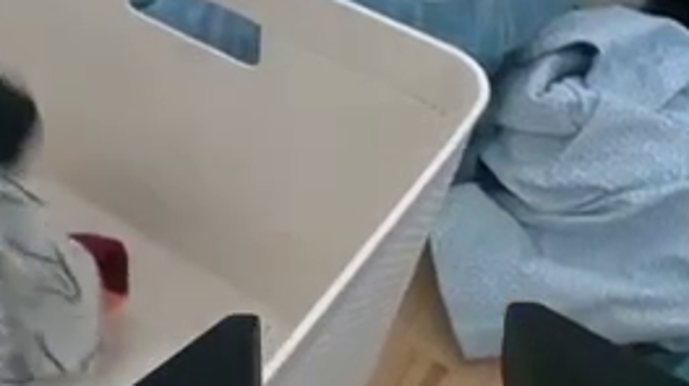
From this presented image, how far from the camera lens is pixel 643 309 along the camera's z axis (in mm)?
467

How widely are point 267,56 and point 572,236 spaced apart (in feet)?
0.70

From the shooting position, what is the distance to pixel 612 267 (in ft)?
1.56

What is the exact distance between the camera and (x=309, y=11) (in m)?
0.35

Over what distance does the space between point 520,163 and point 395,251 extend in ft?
0.69

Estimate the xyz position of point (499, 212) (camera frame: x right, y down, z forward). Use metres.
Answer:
(0.092, 0.012, 0.509)

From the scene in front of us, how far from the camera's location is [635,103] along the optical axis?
0.48m

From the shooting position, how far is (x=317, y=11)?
0.35m

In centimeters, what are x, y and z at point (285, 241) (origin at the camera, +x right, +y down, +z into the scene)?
(-3.2, 2.6, 44.9)

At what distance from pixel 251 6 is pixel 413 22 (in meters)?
0.18

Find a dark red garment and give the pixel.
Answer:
[108,259]

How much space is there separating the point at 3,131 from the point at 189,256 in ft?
1.01

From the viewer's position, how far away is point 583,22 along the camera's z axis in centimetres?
50.8

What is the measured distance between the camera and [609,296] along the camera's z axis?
1.534 feet

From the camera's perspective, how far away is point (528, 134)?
0.49 m
